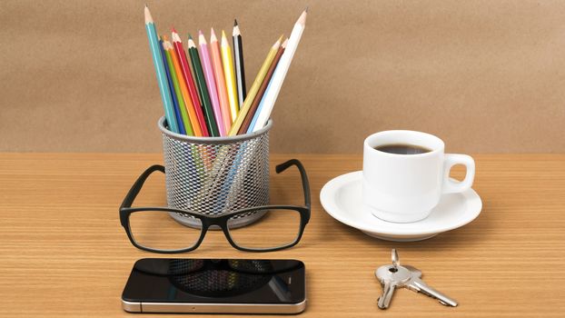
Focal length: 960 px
[INFO] the white pencil @ (280, 74) depth value: 28.3 in
[INFO] breadth of the white pencil @ (280, 74): 0.3 in
[INFO] width (the colored pencil @ (160, 72)): 0.3 in
